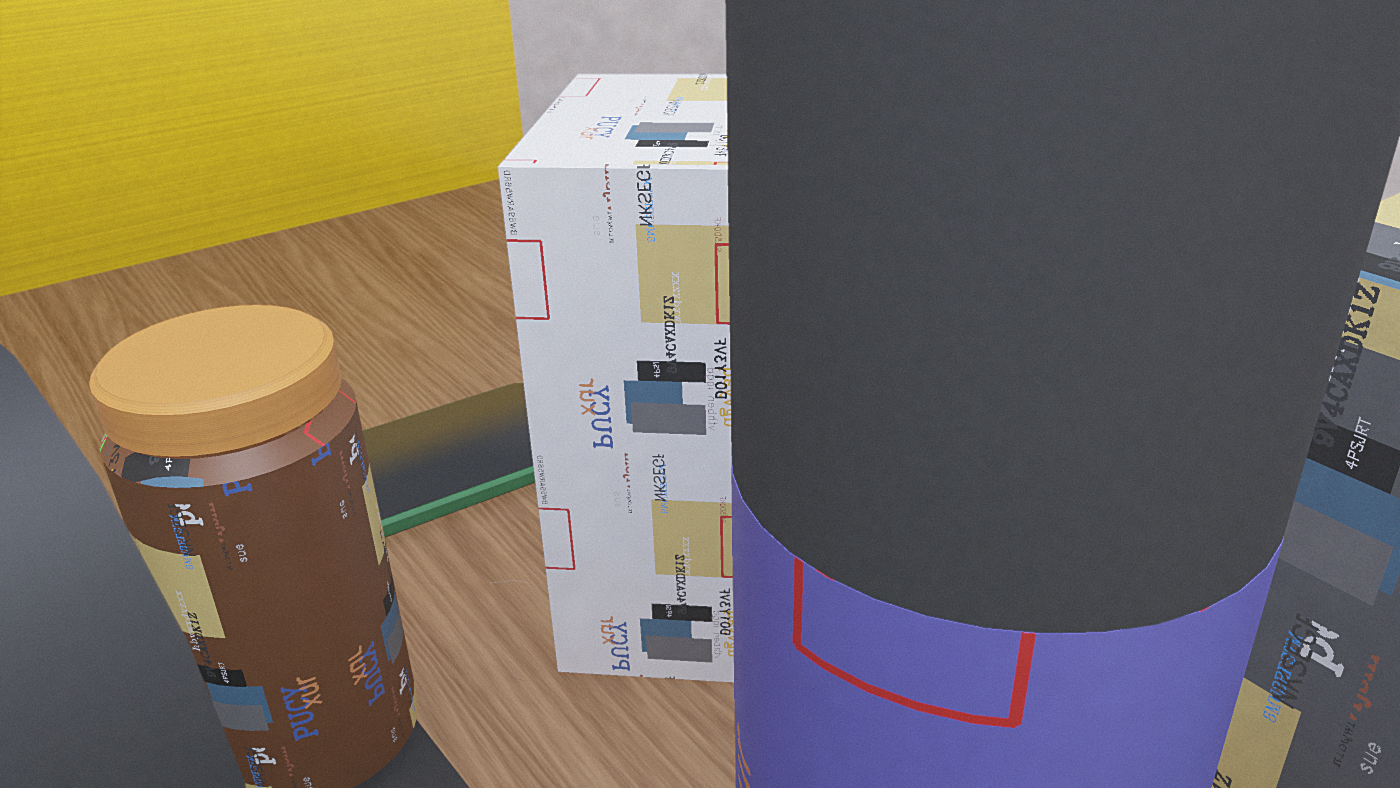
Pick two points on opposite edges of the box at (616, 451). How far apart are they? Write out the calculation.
Actual span: about 19.1 cm
Endpoints: (611, 75), (619, 674)
Span in pixels = sqrt((619 - 611)^2 + (674 - 75)^2) = 599 px
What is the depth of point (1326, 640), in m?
0.260
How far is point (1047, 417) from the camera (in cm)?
13.0
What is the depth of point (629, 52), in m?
2.884
